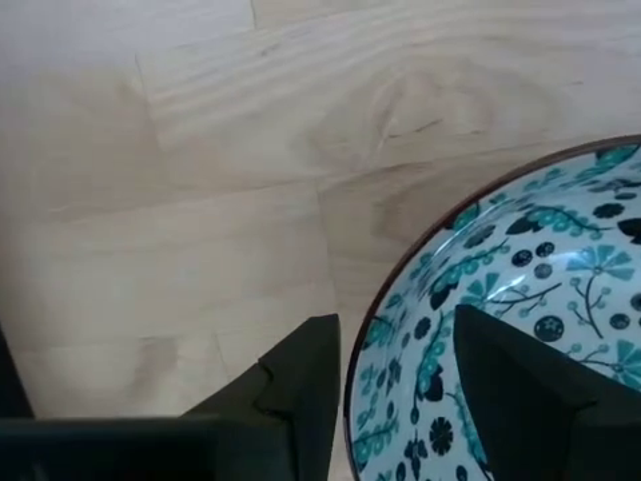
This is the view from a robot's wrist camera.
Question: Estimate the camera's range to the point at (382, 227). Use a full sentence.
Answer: In this image, the depth of the point at (382, 227) is roughly 14.6 cm.

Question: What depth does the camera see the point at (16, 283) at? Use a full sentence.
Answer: Measured from the camera, the point at (16, 283) is 17.4 cm away.

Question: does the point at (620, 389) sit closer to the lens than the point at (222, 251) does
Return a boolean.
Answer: True

